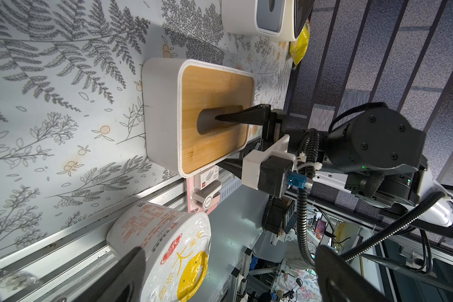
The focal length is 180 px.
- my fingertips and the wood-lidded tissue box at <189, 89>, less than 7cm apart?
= No.
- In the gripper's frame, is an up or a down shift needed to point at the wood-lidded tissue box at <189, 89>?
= Up.
